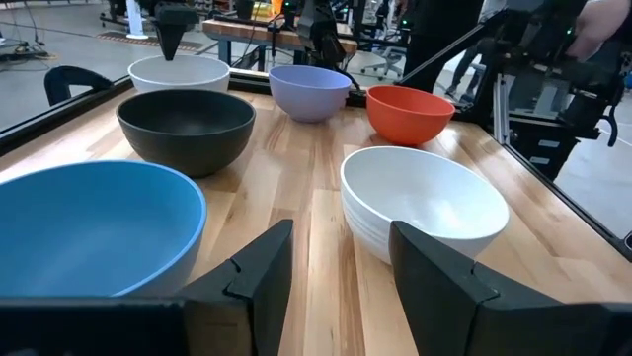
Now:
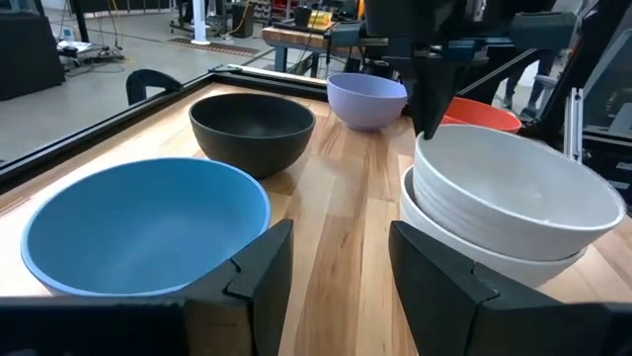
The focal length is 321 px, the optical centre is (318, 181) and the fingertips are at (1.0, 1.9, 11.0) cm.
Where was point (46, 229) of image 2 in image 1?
out of view
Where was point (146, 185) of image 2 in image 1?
[68, 192]
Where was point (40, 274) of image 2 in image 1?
out of view
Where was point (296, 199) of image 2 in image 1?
[241, 195]
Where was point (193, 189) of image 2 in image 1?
[123, 193]
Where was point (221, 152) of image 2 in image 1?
[156, 153]
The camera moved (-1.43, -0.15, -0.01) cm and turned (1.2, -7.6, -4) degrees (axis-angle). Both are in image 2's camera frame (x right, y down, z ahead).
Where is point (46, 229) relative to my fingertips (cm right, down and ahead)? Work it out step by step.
Same point in image 1: out of view, so can't triangulate
Depth by eye: about 18.7 cm
Right of the camera: about -16.0 cm
Down from the camera: about 2.9 cm
Offset = (right, down, depth) - fingertips = (-16.0, 2.9, 18.7) - (1.0, 1.9, 11.0) = (-17.0, 1.0, 7.7) cm
Between the fingers? no
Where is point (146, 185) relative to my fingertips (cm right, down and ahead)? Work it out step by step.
Same point in image 1: (68, 192)
Lens distortion: small, but the parallax is too slight for a reliable depth
Depth by eye: about 26.3 cm
Right of the camera = (x - centre x) * depth / focal length = (146 - 318) * 26.3 / 321 = -14.1 cm
Down from the camera = (y - centre y) * depth / focal length = (185 - 181) * 26.3 / 321 = 0.3 cm
Offset = (right, down, depth) - fingertips = (-14.1, 0.3, 26.3) - (1.0, 1.9, 11.0) = (-15.1, -1.6, 15.3) cm
Between the fingers? no
